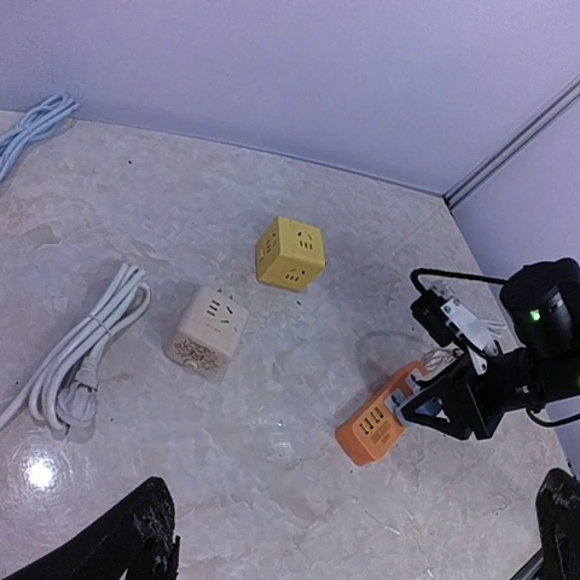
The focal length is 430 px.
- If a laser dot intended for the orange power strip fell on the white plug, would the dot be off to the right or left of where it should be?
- left
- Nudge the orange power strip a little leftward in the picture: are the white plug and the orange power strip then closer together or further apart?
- closer together
